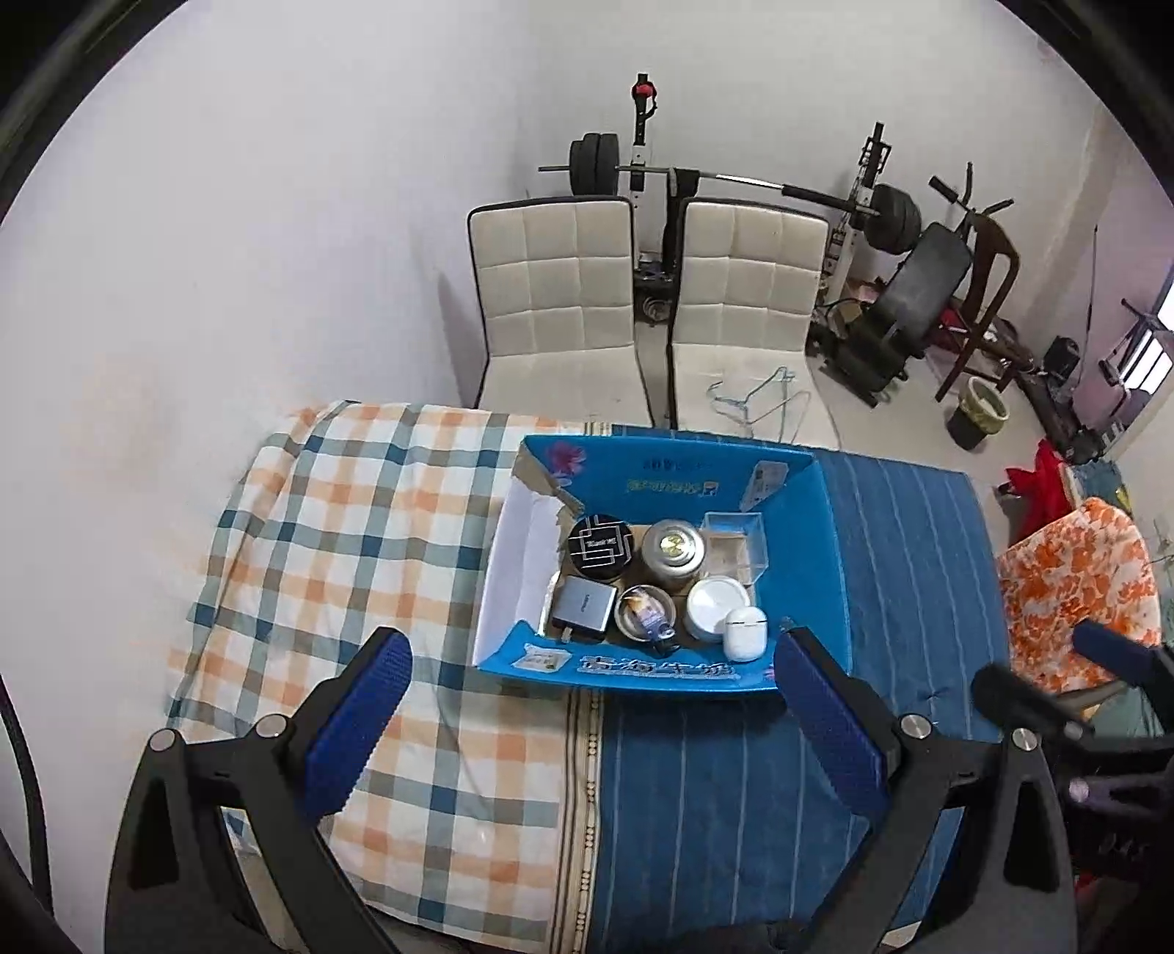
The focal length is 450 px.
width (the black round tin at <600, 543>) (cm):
7.5
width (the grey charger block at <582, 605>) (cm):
6.3
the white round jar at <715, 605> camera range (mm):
448
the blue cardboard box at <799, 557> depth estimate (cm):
44.4
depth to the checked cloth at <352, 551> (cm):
53.1
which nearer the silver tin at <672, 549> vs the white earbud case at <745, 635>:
white earbud case
